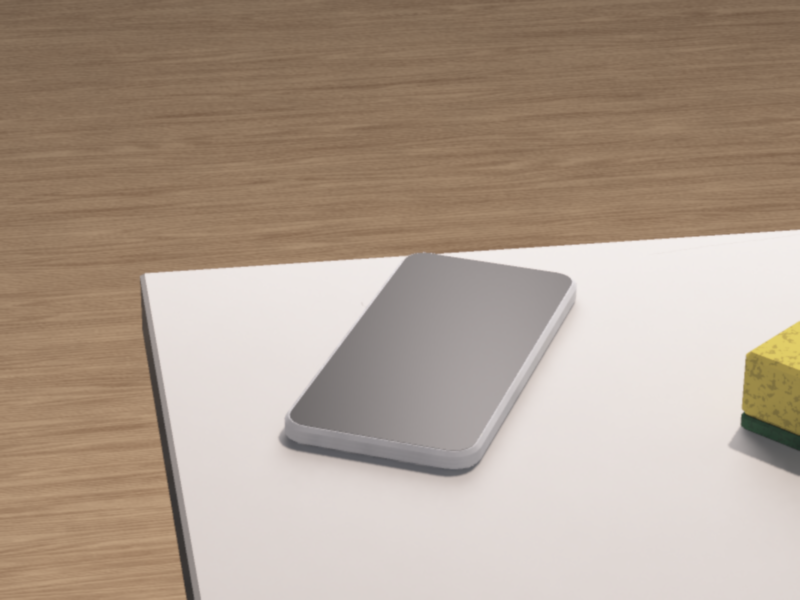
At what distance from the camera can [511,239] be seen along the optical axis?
2.53m

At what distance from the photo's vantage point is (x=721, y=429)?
96.9 centimetres

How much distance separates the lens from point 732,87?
2885mm

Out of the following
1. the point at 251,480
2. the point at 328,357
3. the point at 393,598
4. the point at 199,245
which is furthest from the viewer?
the point at 199,245

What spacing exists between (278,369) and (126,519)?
107.9cm

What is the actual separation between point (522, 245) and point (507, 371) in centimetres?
153.1

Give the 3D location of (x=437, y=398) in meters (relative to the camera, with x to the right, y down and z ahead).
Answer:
(0.014, 0.037, 0.972)

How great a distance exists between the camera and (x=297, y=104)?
2832 mm

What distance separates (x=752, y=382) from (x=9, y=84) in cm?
202.1

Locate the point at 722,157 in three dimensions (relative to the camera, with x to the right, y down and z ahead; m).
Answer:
(0.340, -0.150, 2.712)

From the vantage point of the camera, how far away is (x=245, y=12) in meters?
3.08

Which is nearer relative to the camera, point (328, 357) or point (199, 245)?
point (328, 357)

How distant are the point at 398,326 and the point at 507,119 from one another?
70.50 inches

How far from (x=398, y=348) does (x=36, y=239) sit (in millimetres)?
1558

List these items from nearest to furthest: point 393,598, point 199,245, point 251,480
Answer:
point 393,598 → point 251,480 → point 199,245

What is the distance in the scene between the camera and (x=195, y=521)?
90.8 centimetres

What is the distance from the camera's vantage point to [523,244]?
8.269 ft

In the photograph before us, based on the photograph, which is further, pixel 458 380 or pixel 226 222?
pixel 226 222

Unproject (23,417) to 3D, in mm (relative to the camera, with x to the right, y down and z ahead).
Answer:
(-324, 101, 2209)

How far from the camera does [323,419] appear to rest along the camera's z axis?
957mm

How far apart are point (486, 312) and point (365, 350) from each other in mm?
59

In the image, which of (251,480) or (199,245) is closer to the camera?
(251,480)

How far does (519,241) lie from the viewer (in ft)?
8.29
